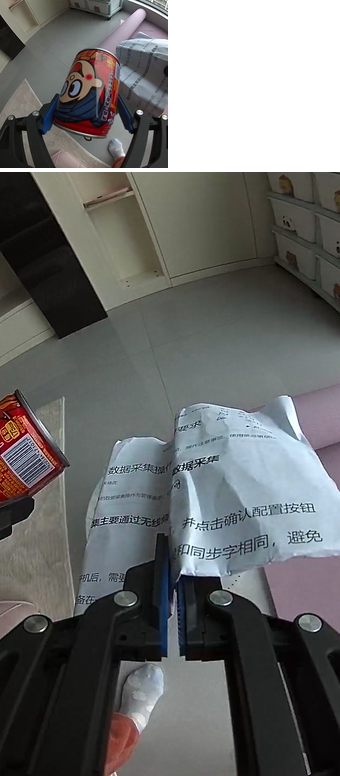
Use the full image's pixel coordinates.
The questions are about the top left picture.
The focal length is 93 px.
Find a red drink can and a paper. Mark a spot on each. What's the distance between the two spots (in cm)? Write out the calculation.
Red drink can: at (91, 90), depth ≈ 7.8 cm
Paper: at (148, 69), depth ≈ 14.5 cm
Gap across the image ≈ 10.9 cm
Depth gap = 14.5 − 7.8 = 6.7 cm
Straight-line distance = √(gap across the image² + depth gap²) = √(10.9² + 6.7²) = 12.8 cm
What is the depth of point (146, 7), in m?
0.76
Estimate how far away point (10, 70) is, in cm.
82.6
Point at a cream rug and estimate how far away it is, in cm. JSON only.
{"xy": [26, 106], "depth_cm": 61.9}
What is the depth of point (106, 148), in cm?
44.4
